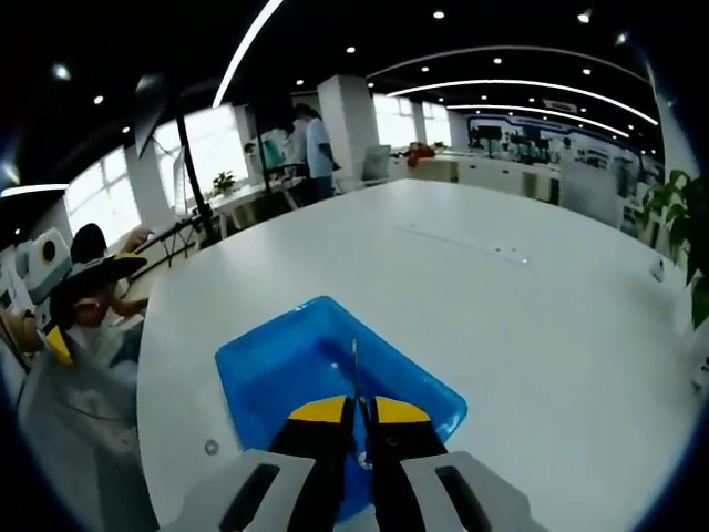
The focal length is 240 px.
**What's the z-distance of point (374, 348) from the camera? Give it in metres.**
About 0.17 metres from the camera.

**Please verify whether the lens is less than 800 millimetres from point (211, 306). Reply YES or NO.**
YES

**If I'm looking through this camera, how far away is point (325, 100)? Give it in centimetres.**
Looks like 297 centimetres.

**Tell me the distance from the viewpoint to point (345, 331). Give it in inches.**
Depth: 8 inches.

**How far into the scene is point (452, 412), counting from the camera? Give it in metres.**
0.11 metres.

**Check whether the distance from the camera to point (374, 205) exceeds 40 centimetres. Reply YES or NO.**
YES

